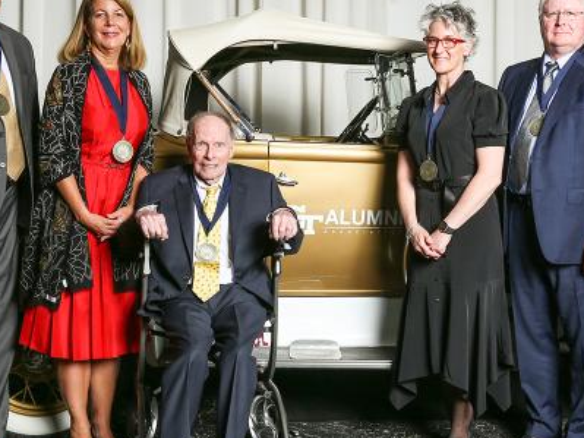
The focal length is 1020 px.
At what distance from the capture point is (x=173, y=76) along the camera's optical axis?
4.18 m

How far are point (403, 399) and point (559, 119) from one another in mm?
1127

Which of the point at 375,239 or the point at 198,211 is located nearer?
the point at 198,211

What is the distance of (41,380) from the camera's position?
4.06 m

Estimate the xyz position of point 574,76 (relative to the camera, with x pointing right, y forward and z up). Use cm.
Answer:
(99, 353, 50)

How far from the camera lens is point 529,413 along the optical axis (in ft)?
12.4

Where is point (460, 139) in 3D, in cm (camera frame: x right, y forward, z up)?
(58, 351, 27)

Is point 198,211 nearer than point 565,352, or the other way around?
point 198,211

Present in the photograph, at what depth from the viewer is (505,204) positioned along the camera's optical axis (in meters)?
3.67

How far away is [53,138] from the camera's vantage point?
11.5 feet

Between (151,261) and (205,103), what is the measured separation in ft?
3.58

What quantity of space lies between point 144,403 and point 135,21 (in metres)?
1.32

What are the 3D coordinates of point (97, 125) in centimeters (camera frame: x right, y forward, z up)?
(-65, 354, 31)

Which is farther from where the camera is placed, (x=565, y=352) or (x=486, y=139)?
(x=565, y=352)

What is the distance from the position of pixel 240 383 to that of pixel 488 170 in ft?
3.66

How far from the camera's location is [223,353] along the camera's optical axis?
125 inches

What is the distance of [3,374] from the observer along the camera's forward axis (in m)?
3.72

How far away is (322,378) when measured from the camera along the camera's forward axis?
5.17 metres

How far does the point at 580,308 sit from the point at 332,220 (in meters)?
1.05

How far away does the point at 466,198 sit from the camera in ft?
11.4

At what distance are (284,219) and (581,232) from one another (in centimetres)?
107
